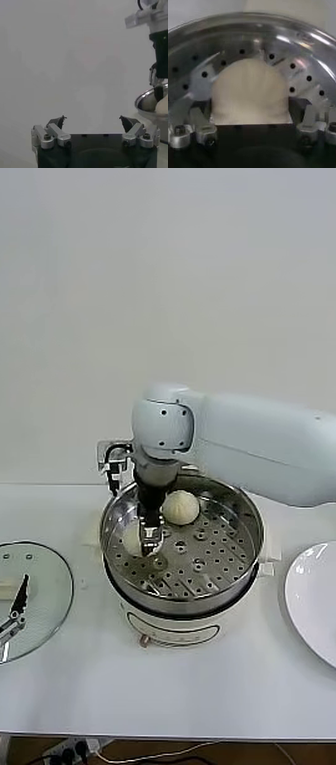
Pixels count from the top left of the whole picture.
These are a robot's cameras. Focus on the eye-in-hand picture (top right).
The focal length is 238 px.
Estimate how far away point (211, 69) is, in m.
0.276
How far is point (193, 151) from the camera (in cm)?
14.2
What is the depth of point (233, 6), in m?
0.429
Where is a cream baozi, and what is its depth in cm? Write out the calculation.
Location: (249, 88)
Opposite edges: (212, 92), (288, 90)
Size in pixels = √((288 - 212)² + (92 - 90)²) = 76 px
Actual size ≈ 7.6 cm
Distance from the camera = focal length × actual size / size in pixels = 238 × 7.6 / 76 = 23.8 cm
